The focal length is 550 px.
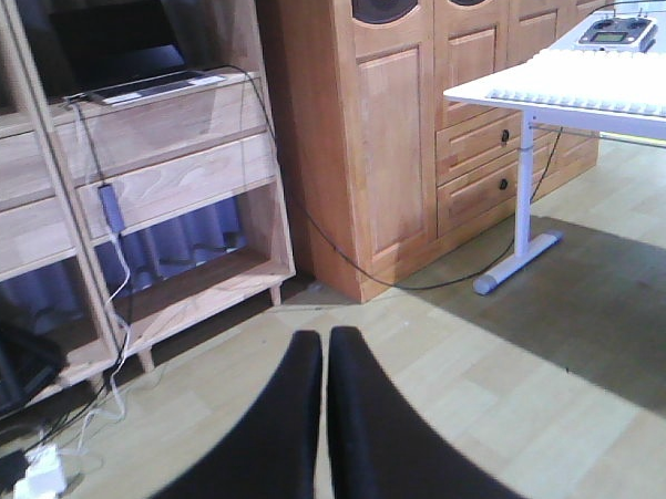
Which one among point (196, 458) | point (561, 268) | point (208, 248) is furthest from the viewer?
point (208, 248)

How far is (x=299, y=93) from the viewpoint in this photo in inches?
62.83

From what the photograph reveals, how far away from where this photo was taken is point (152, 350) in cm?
170.0

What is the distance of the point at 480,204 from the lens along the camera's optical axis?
2.09 metres

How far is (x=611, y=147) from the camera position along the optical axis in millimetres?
2830

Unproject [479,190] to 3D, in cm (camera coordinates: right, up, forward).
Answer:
(54.6, 22.0, 205.6)

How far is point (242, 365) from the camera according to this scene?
159.1 centimetres

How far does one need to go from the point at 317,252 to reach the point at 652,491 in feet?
3.69

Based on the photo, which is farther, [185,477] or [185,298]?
[185,298]

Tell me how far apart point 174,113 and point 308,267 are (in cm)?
78.8

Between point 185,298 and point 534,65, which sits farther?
point 185,298

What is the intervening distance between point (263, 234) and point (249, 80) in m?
0.57

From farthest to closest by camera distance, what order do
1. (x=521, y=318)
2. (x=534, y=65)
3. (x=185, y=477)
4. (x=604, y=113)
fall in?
1. (x=521, y=318)
2. (x=534, y=65)
3. (x=604, y=113)
4. (x=185, y=477)

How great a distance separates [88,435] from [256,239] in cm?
80.0

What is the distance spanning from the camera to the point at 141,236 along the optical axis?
1.81 metres

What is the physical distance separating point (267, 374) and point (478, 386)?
565 millimetres

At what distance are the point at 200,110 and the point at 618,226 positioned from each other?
1607 mm

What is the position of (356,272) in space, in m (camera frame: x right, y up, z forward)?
(0.074, -0.074, 1.751)

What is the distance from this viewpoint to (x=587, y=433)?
1.26 m

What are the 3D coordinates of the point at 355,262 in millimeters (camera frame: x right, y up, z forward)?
(70, -42, 1734)

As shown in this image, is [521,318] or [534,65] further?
[521,318]

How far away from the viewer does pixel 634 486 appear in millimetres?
1134

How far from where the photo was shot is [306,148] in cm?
168.4
